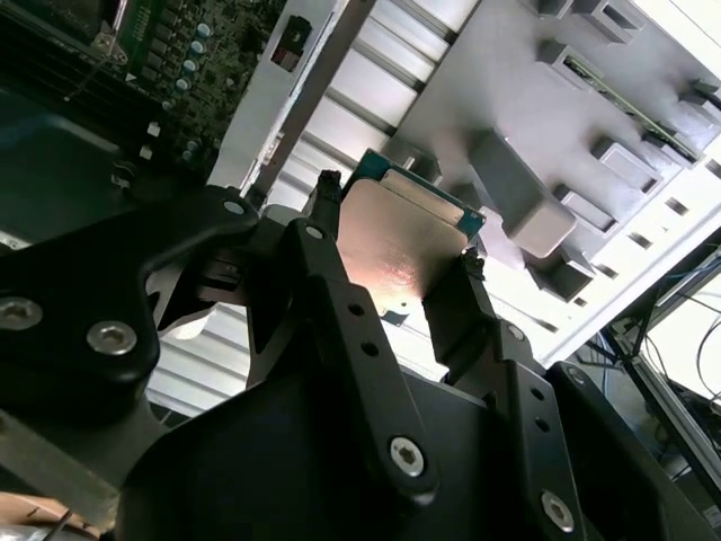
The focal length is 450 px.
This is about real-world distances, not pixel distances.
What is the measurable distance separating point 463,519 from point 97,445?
0.171ft

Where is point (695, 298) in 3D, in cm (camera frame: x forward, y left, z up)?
(130.9, -99.8, -8.8)

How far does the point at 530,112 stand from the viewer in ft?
1.122

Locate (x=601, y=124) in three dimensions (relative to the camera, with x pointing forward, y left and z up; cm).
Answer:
(34.6, -18.9, 11.2)

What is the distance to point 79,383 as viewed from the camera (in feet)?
0.188

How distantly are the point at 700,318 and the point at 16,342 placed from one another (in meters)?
1.695

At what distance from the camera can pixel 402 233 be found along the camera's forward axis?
0.144 m

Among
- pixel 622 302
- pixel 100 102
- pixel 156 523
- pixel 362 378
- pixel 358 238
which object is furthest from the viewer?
pixel 622 302

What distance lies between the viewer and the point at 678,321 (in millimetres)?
1358

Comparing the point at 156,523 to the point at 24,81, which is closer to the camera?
the point at 156,523

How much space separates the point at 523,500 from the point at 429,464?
1.7 cm

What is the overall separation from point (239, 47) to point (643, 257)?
395 millimetres

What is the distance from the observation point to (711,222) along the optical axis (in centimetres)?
39.6

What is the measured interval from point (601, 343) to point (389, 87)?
1.246m

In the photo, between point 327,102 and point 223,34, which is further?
point 327,102

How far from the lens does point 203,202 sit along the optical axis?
101 mm

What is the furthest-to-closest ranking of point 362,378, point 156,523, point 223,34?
point 223,34 → point 362,378 → point 156,523

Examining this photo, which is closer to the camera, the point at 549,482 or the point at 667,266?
the point at 549,482

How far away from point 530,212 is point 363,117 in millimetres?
171

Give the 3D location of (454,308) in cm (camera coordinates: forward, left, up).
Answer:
(13.8, -3.0, -1.2)

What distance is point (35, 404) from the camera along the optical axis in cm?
5.8

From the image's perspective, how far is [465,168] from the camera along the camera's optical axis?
36.7cm

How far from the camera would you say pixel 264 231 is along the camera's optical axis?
112 millimetres
